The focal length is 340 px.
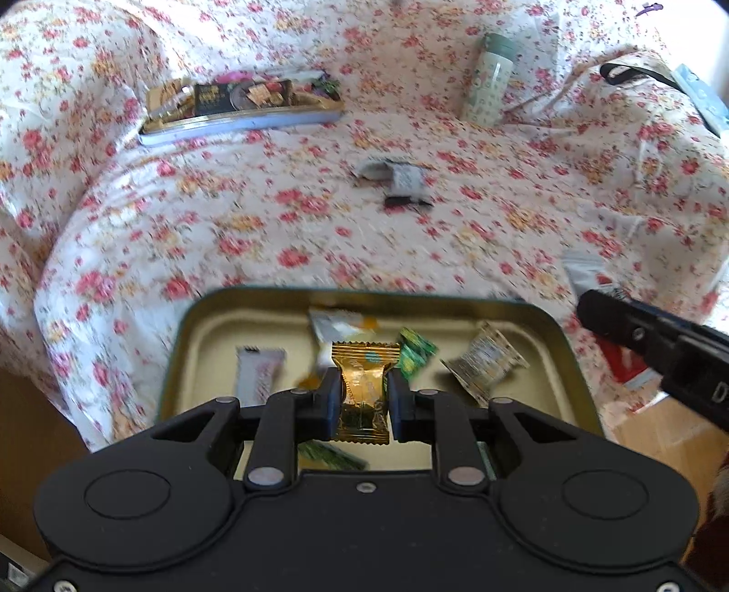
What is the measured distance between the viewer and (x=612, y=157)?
0.365 metres

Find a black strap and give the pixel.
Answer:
[634,75]

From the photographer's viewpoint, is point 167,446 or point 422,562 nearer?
point 422,562

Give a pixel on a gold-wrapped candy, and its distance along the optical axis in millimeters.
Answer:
(363, 387), 130 millimeters

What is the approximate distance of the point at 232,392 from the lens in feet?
0.698

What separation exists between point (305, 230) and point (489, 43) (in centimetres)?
48.7

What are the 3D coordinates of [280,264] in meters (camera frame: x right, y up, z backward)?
(-0.073, 0.027, -0.276)

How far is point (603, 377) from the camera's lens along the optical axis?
0.323 meters

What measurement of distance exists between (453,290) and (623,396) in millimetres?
285

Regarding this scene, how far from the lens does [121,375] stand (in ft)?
0.660

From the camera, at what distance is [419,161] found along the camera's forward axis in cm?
41.2

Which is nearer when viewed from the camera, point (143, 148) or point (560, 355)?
point (560, 355)

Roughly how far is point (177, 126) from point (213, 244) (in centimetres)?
23.5

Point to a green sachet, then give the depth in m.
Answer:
(416, 355), 0.245 m

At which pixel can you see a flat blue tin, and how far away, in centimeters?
[237, 123], 38.7 centimeters

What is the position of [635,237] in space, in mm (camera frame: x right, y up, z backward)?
(347, 77, -334)

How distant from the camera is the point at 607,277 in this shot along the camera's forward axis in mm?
325

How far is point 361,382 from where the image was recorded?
0.433 ft

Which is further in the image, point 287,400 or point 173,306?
point 173,306

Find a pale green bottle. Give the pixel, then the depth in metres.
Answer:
(490, 80), 0.477 metres

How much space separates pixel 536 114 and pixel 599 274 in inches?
14.49

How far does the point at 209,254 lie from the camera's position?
0.271 metres

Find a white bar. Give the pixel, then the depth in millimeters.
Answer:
(258,374), 214 millimeters
